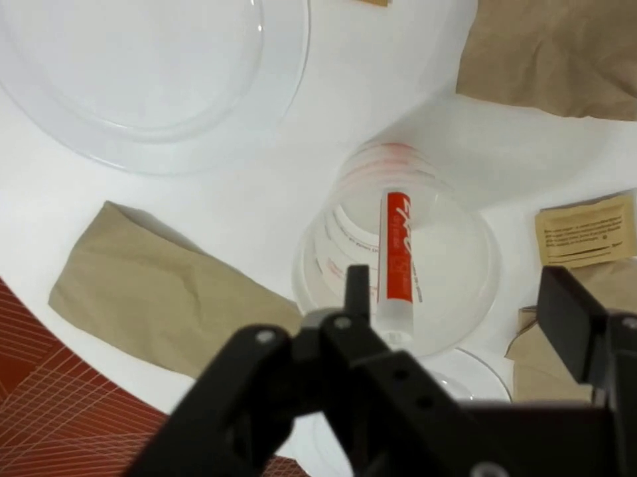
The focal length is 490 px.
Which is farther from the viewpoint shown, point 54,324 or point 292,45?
point 54,324

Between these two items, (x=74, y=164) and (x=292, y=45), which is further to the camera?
(x=74, y=164)

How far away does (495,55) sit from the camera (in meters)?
0.257

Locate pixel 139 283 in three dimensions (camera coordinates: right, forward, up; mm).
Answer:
(-120, 342, -31)

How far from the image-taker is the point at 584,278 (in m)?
0.323

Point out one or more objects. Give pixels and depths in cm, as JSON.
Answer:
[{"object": "red marker", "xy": [394, 252], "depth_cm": 24.4}]

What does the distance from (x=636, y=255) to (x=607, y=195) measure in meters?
0.051

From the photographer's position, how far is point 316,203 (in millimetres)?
313

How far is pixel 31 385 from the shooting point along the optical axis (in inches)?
29.64

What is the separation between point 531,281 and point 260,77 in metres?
0.224

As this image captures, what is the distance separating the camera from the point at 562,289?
13.9 cm

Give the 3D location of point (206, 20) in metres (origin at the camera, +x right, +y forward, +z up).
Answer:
(-0.059, 0.270, 0.118)

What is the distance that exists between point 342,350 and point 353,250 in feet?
0.622

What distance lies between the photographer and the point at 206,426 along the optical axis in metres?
0.090

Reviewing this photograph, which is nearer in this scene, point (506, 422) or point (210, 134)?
point (506, 422)

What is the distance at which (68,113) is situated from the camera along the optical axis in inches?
11.81

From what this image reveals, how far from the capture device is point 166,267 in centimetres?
33.6

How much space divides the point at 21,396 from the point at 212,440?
32.35 inches
